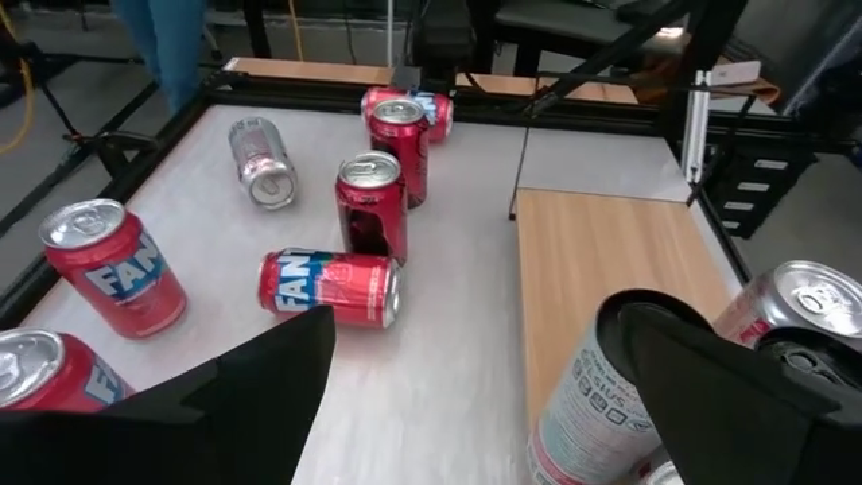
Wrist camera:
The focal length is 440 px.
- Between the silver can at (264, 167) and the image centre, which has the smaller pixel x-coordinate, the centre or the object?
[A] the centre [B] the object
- B
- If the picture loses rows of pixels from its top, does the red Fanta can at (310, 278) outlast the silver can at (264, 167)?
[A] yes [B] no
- A
